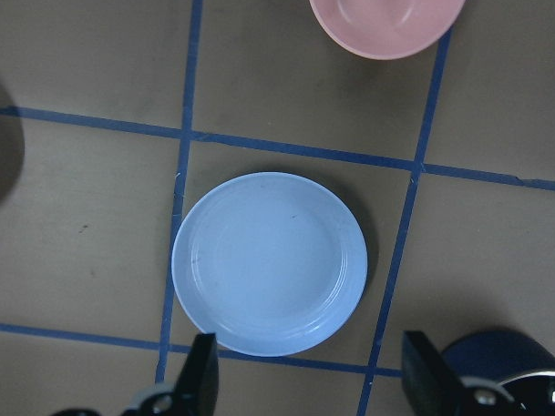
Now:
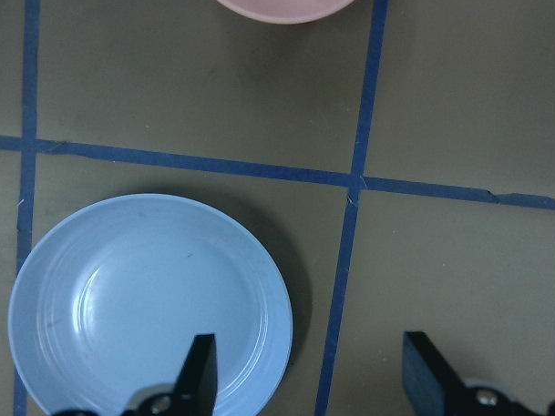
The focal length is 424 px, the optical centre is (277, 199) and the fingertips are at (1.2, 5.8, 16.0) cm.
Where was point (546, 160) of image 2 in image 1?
out of view
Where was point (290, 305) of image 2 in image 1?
[366, 255]
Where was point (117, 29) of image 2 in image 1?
[253, 53]
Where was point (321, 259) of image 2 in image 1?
[387, 222]
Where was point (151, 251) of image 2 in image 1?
[267, 212]
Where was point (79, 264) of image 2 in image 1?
[217, 219]
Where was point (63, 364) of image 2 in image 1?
[201, 289]
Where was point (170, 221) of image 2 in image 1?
[282, 192]
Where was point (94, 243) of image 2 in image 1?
[228, 205]
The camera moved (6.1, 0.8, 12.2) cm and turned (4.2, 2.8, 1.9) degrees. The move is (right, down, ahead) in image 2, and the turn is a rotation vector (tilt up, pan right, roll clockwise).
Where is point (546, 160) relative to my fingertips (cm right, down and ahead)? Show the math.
Same point in image 1: out of view, so can't triangulate
Depth by eye ≈ 32.1 cm
Right of the camera = (x − centre x) × depth ÷ focal length = (546 − 277) × 32.1 ÷ 424 = 20.4 cm
Down from the camera = (y − centre y) × depth ÷ focal length = (160 − 199) × 32.1 ÷ 424 = -3.0 cm
Offset = (right, down, depth) − fingertips = (20.4, -3.0, 32.1) − (1.2, 5.8, 16.0) = (19.2, -8.8, 16.1) cm
Between the fingers? no
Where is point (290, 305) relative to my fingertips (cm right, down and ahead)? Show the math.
Same point in image 1: (366, 255)
Lens distortion: small
Without the rotation = (366, 255) rotated by (-4.2, -2.8, -1.9) degrees = (348, 284)
Disparity in x = 348 − 290 = 58 px
Pixels from centre = 348 − 277 = 71 px
Depth = (focal length × move right − pixels from centre × move ahead) ÷ disparity = (424 × 6.1 − 71 × 12.2) ÷ 58 = (2586.4 − 866.2) ÷ 58 = 1720.2 ÷ 58 = 29.7 cm
Right of the camera = (x − centre x) × depth ÷ focal length = (290 − 277) × 29.7 ÷ 424 = 0.9 cm
Down from the camera = (y − centre y) × depth ÷ focal length = (305 − 199) × 29.7 ÷ 424 = 7.4 cm
Offset = (right, down, depth) − fingertips = (0.9, 7.4, 29.7) − (1.2, 5.8, 16.0) = (-0.3, 1.6, 13.7) cm
Between the fingers? no
